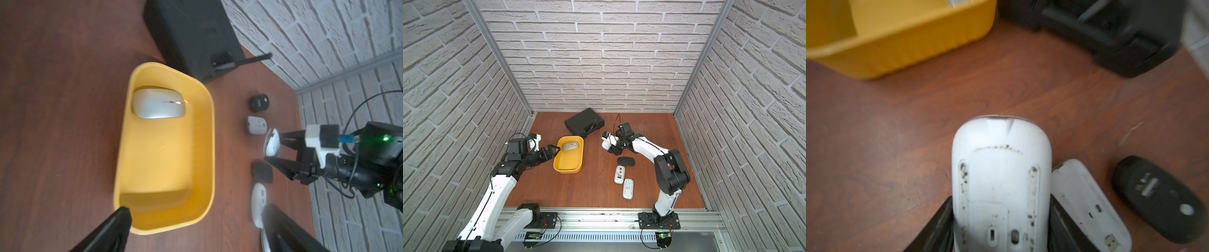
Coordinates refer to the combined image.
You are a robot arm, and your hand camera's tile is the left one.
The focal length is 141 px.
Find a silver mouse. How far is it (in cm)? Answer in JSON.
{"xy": [159, 103], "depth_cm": 26.6}
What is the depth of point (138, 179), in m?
0.25
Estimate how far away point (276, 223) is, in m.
0.08
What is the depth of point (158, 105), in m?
0.27
